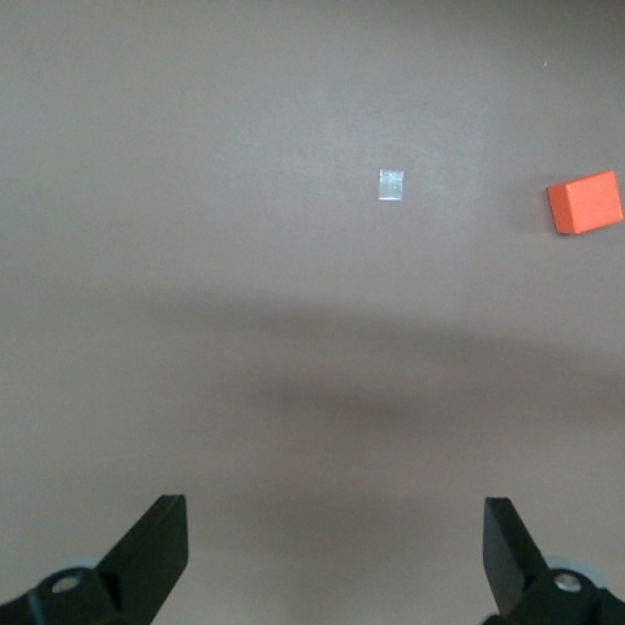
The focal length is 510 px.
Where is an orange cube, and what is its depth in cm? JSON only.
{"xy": [586, 202], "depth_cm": 48.5}
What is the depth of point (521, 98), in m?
0.51
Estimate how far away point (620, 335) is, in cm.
55.7
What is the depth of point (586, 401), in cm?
57.0
